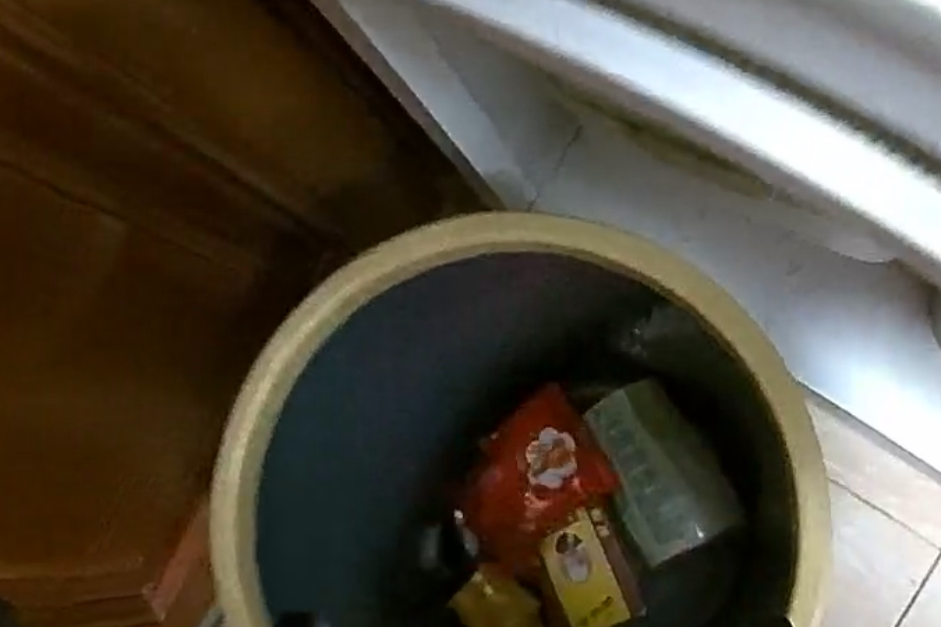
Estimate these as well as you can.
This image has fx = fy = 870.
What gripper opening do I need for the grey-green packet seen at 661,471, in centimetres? Somewhere near 6 cm.
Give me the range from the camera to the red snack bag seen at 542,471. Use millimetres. It's about 512 mm away.
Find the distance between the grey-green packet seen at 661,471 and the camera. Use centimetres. Approximately 48 cm.
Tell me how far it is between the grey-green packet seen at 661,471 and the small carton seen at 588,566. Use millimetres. 73 mm
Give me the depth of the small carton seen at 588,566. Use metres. 0.50 m, roughly.
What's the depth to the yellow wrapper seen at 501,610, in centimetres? The camera is 51 cm from the yellow wrapper seen at 501,610.
